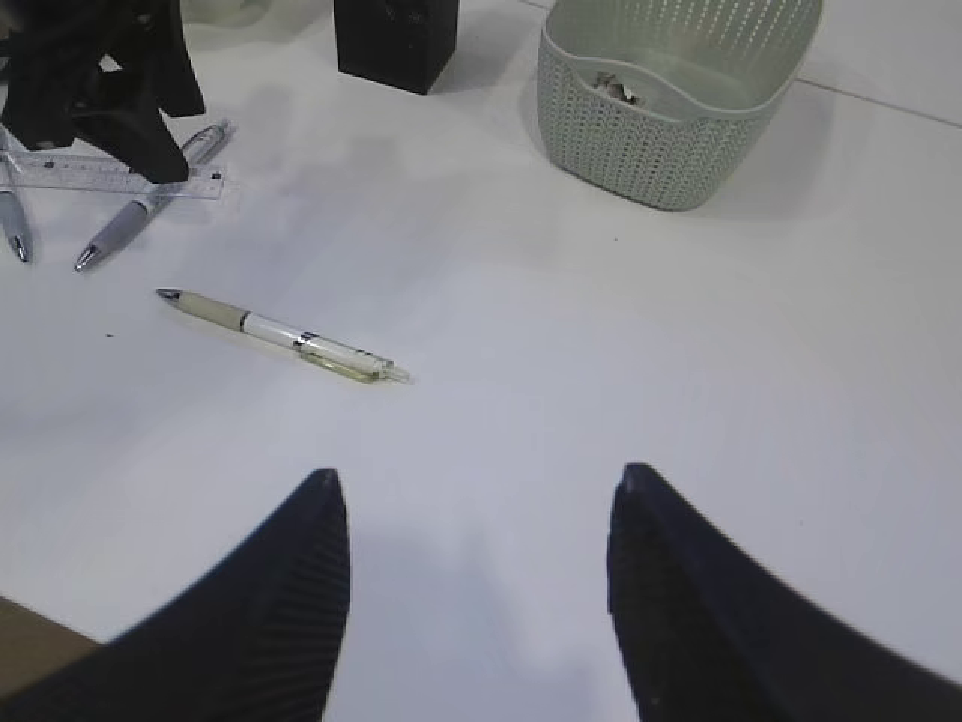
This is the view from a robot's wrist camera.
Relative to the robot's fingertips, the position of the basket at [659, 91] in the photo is higher.
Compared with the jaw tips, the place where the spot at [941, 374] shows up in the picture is higher.
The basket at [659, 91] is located 367 mm from the end effector's fingertips.
